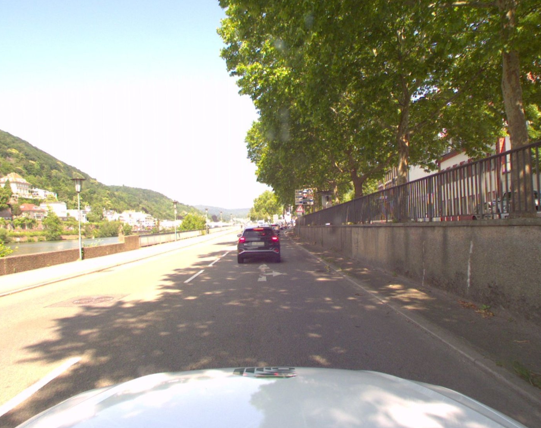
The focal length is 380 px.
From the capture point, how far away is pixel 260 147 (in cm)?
4035

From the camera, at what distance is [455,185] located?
7.25 m

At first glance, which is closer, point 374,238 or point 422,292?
point 422,292

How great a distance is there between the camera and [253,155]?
42269 millimetres

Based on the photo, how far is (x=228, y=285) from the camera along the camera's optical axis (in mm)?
9489

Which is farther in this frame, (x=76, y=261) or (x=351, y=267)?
(x=76, y=261)

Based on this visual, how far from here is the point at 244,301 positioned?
7.55 m

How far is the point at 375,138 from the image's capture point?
62.0 feet

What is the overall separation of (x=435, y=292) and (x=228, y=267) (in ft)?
26.4

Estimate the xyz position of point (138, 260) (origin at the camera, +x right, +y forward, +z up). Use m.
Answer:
(-6.92, 19.44, -2.38)

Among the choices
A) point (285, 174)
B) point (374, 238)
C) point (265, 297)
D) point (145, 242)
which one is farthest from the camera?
point (285, 174)

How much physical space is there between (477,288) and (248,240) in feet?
32.0

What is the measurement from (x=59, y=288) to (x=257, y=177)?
29.8 m

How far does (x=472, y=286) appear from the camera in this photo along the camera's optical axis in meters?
6.42

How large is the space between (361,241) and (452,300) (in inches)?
285

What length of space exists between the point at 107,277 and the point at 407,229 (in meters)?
9.43

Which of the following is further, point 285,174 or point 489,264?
point 285,174

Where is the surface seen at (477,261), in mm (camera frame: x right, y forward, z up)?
(3369, 6297, -766)

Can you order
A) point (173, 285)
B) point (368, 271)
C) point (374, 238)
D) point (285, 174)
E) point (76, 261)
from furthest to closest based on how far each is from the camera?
1. point (285, 174)
2. point (76, 261)
3. point (374, 238)
4. point (368, 271)
5. point (173, 285)

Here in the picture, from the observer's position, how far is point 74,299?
8501mm

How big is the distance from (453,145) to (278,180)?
58.8 feet

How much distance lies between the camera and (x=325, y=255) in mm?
16859

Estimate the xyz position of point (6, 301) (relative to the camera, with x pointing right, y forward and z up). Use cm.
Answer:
(-616, 858, -201)
